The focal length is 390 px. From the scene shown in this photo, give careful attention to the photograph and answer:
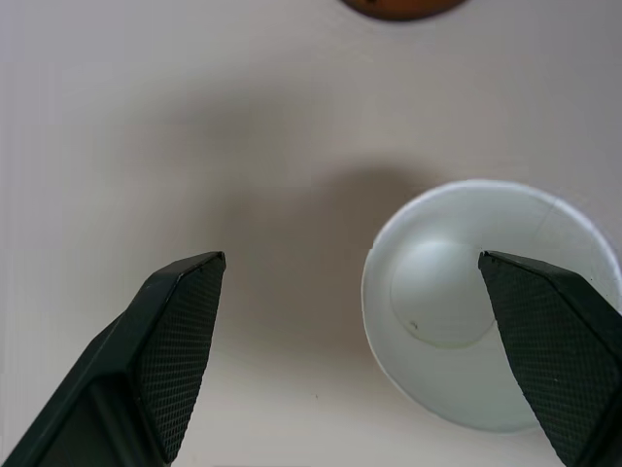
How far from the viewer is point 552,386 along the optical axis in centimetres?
7.3

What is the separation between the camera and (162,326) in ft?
0.216

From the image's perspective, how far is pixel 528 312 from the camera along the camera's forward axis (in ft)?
0.265

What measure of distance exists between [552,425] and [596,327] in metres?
0.024

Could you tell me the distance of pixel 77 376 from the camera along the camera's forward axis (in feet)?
0.189

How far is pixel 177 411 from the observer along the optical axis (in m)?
0.071

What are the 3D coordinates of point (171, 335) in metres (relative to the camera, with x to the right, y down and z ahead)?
(-0.025, 0.018, 0.069)

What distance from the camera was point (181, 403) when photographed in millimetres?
73

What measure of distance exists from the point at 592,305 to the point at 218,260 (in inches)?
3.20

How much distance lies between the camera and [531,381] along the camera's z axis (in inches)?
3.13

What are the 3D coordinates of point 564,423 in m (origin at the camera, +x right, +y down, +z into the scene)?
(0.047, 0.035, 0.070)

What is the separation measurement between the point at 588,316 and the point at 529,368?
0.020 m

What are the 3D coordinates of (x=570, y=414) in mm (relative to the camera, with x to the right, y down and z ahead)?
(47, 33, 68)

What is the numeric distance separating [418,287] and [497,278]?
0.292 ft

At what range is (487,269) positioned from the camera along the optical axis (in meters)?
0.101

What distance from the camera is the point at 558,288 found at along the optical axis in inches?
2.85

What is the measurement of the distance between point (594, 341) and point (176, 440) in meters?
0.075
